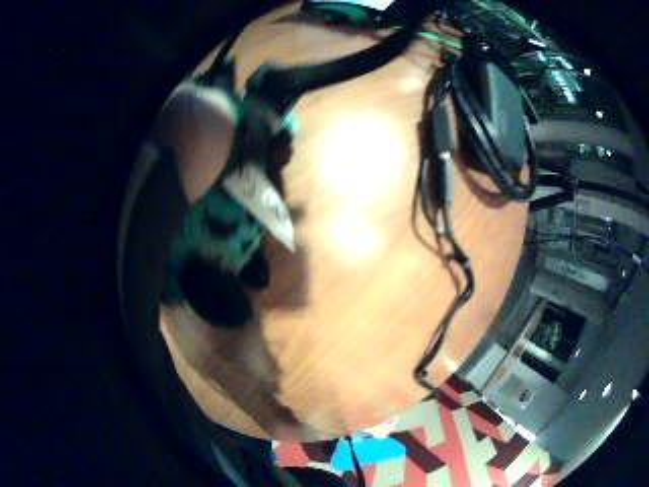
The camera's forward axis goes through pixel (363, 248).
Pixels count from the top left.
How long would a straight line from the spot at pixel <461, 305> to the spot at pixel <457, 293> be? Reply in plain English.

The Euclidean distance from the spot at pixel <461, 305> to the spot at pixel <457, 293> measures 1.2 centimetres.

Estimate depth: the spot at pixel <424, 337>. Reply in plain English.

Relative to the camera, the spot at pixel <424, 337> sits at a depth of 13.1 centimetres.

Could you tell me how far apart the spot at pixel <414, 122> and the spot at pixel <412, 364> really are? Reply in plain English.

Measured in 3D, the distance from the spot at pixel <414, 122> to the spot at pixel <412, 364> is 21.9 centimetres.

what's the gap in depth from the spot at pixel <414, 122> to the spot at pixel <412, 364>
Reply in plain English.

The additional distance from the camera to the spot at pixel <412, 364>, beyond the spot at pixel <414, 122>, is 6.0 centimetres.

Find the depth of the spot at pixel <461, 305>. Reply in plain English.

From the lens, the spot at pixel <461, 305> is about 12.0 centimetres away.

Camera-to-spot at pixel <457, 293> range? Reply in plain English.

The spot at pixel <457, 293> lies at roughly 12.7 centimetres from the camera.

What's the depth of the spot at pixel <402, 307> in this frame? Reply in plain English.

The z-distance from the camera to the spot at pixel <402, 307> is 11.0 centimetres.

